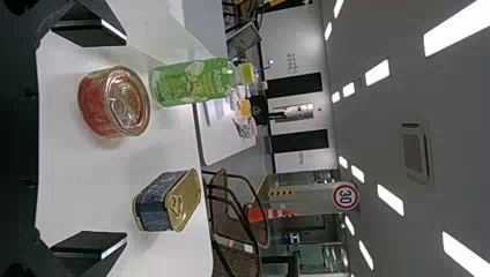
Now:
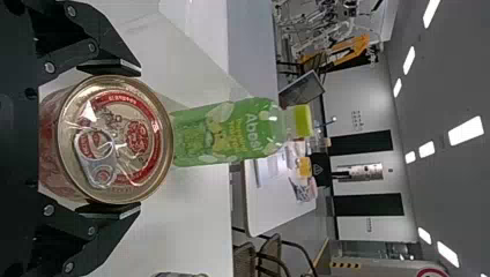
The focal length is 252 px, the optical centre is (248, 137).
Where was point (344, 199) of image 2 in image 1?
[280, 137]
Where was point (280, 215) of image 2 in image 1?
[227, 149]
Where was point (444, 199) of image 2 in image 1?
[358, 131]
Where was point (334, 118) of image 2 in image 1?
[271, 61]
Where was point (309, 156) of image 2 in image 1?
[248, 98]
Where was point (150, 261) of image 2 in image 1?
[158, 166]
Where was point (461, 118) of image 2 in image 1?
[375, 61]
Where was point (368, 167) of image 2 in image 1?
[300, 108]
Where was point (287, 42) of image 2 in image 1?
out of view
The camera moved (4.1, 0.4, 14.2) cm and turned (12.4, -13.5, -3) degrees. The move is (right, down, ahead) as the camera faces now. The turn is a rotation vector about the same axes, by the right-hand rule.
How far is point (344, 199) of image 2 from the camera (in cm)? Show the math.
Match in image 1: (280, 137)
Lens distortion: small
With the camera's turn undone = (280, 137) rotated by (-12.4, 13.5, 3) degrees = (344, 198)
Disparity in y = 198 − 199 = -1 px, too small to triangulate
Estimated depth ≈ 650.4 cm
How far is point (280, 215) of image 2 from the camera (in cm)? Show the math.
Match in image 1: (227, 149)
Lens distortion: small
With the camera's turn undone = (227, 149) rotated by (-12.4, 13.5, 3) degrees = (285, 206)
Disparity in y = 206 − 215 = -9 px, too small to triangulate
Estimated depth ≈ 96.0 cm
